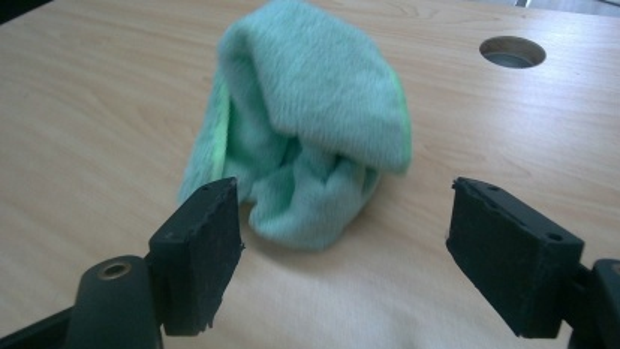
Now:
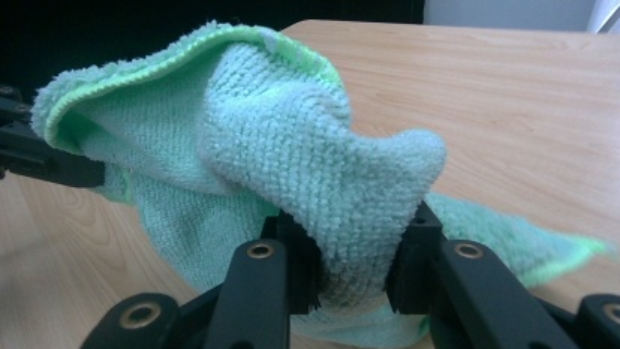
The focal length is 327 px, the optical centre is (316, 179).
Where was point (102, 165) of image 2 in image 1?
moved
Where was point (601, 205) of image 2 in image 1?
[426, 234]
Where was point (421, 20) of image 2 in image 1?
out of view
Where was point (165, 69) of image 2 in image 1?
moved
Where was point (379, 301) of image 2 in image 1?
moved
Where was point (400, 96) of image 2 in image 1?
hidden
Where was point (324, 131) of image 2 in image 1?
moved
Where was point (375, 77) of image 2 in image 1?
[207, 51]
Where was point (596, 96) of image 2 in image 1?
[438, 80]
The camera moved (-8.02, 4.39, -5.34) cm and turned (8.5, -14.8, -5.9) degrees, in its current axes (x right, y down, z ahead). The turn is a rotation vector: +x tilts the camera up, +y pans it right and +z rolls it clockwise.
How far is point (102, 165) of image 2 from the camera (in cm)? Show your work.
Same point in image 1: it moved, so can't triangulate
Depth ≈ 14.7 cm
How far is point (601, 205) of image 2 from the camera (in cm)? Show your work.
Same point in image 1: (426, 234)
Lens distortion: small
Without the rotation = (426, 234) rotated by (-8.5, 14.8, 5.9) degrees = (529, 315)
Disparity in y = 315 - 205 = 110 px
Pixels from centre = 315 - 179 = 136 px
Depth = (focal length · move down - pixels from centre · move ahead) / disparity = (327 · 4.39 - 136 · (-5.34)) / 110 = (1435.53 - (-726.24)) / 110 = 2161.77 / 110 = 19.7 cm
